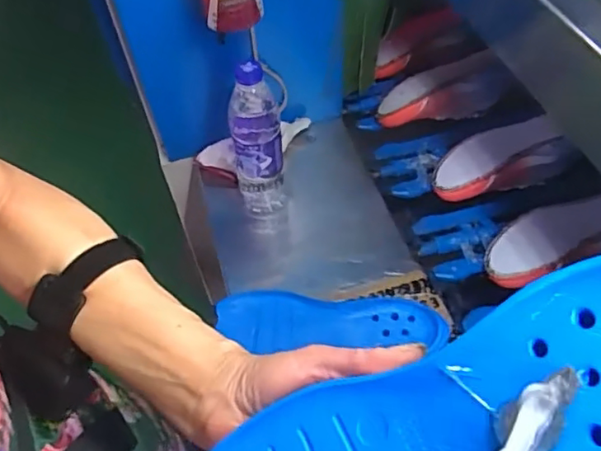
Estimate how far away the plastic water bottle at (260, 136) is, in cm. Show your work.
Edges: (249, 59), (264, 233)
Actual size ≈ 22.5 cm
Size in pixels = √((264 − 249)² + (233 − 59)²) = 175 px
Focal length ≈ 560 px
Distance from the camera = focal length × actual size ÷ size in pixels = 560 × 22.5 ÷ 175 = 72.0 cm
